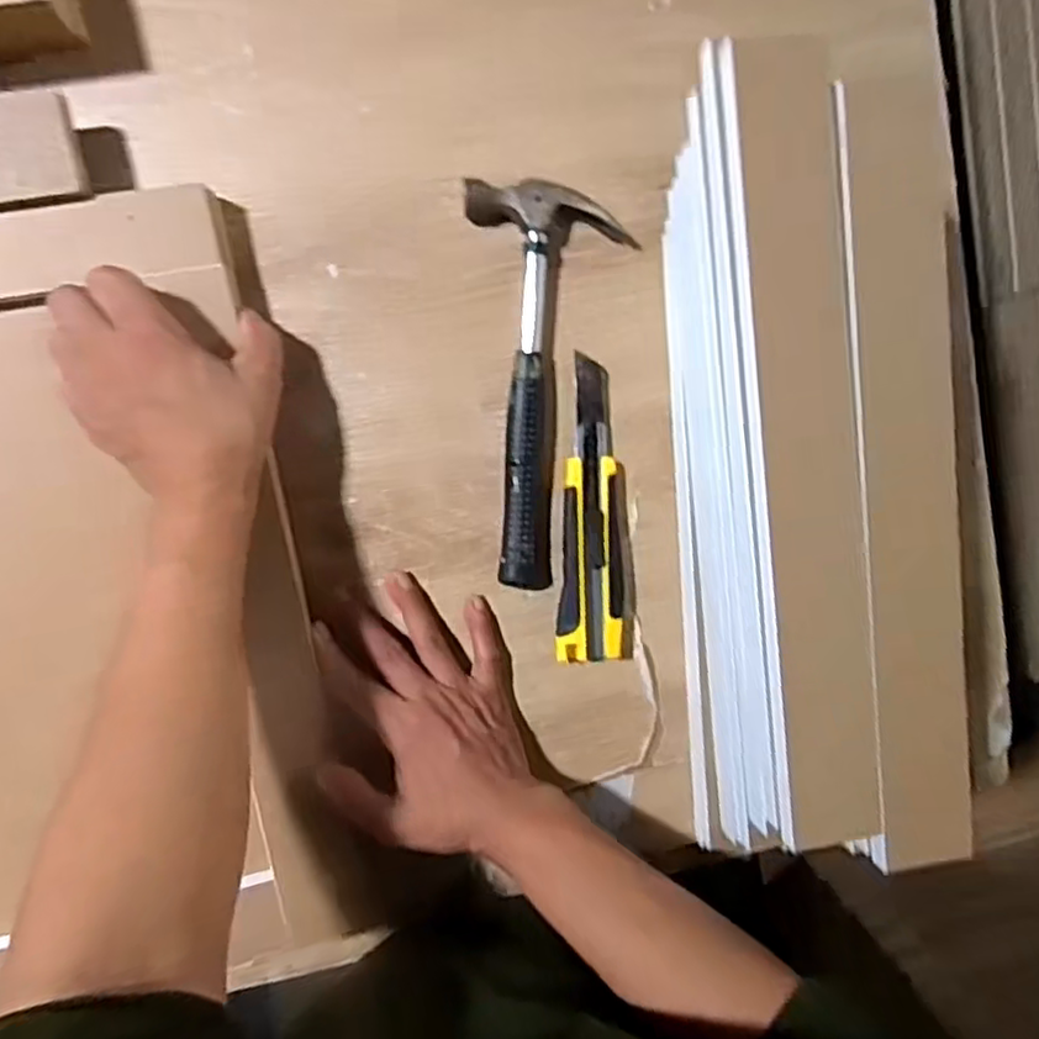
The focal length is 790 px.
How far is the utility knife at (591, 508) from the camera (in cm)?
47.0
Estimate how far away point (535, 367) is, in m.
0.444
